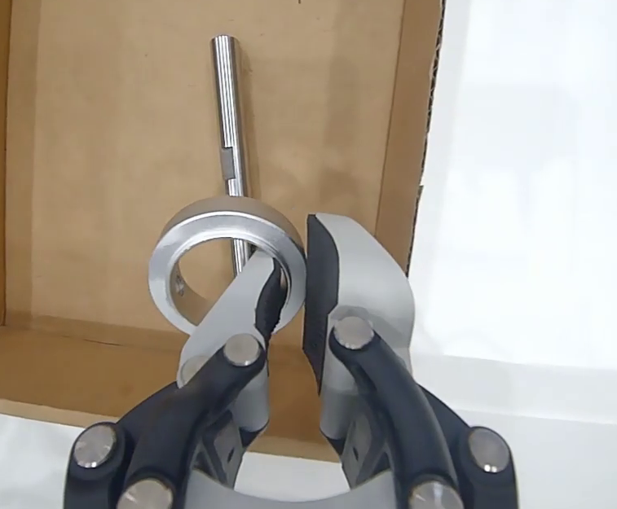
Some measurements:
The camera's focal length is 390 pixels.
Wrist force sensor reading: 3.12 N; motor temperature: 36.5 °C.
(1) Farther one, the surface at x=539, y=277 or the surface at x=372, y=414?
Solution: Farther: the surface at x=539, y=277
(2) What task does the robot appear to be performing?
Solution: The robot appears to be picking up or placing a metal ring at a cardboard box.
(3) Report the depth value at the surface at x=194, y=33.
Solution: 19.3cm.
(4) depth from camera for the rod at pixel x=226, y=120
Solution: 18.2cm.
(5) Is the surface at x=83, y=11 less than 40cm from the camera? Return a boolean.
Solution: True
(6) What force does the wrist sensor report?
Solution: The wrist sensor reports a force of 3.12 N.
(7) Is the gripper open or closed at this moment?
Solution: Partly open
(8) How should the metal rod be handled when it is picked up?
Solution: Grip firmly to prevent rolling
